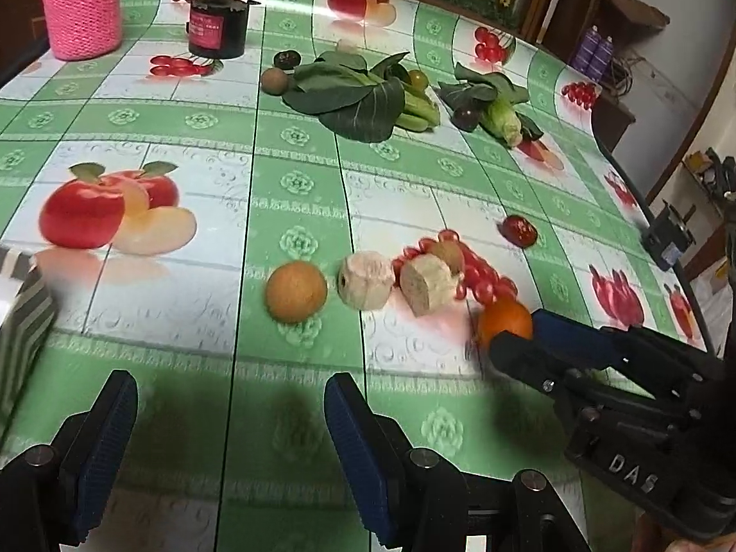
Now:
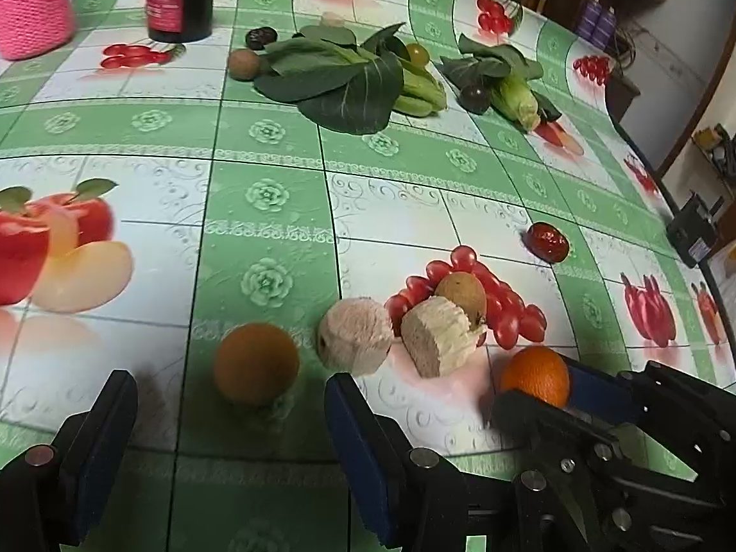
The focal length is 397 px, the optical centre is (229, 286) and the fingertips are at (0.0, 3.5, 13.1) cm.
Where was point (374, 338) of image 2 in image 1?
[381, 277]
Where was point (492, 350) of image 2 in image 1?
[471, 304]
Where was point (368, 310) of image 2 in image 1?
[375, 260]
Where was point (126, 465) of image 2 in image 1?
[193, 369]
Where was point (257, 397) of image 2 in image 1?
[298, 312]
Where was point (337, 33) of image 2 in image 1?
[351, 59]
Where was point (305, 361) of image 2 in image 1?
[329, 298]
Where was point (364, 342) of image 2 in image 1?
[374, 279]
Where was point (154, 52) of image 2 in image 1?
[196, 65]
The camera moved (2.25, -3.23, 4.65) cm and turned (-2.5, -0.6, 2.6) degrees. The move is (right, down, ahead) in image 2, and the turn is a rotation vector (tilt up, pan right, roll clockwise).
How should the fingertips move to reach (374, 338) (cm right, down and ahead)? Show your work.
Match in image 1: (381, 277)
Lens distortion: small
Corrected for the turn = (381, 277) rotated by (2.5, 0.6, -2.6) degrees = (385, 253)
Disparity in y = 253 - 338 = -85 px
Pixels from centre = 253 - 286 = -33 px
Depth = (focal length × move down - pixels from centre × move ahead) / disparity = (397 × (-3.23) - (-33) × 4.65) / (-85) = (-1282.31 - (-153.45)) / (-85) = -1128.86 / (-85) = 13.3 cm
Right of the camera ≈ 5.1 cm
Down from the camera ≈ 1.8 cm
From the fingertips = (right, down, depth) - fingertips = (5.1, 1.8, 13.3) - (0.0, 3.5, 13.1) = (5.1, -1.7, 0.2) cm
Between the fingers? no
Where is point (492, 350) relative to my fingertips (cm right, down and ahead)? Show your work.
Match in image 1: (471, 304)
Lens distortion: too large to triangulate
Depth ≈ 14.4 cm
Right of the camera ≈ 11.5 cm
Down from the camera ≈ 2.8 cm
From the fingertips = (right, down, depth) - fingertips = (11.5, 2.8, 14.4) - (0.0, 3.5, 13.1) = (11.5, -0.7, 1.3) cm
Between the fingers? no
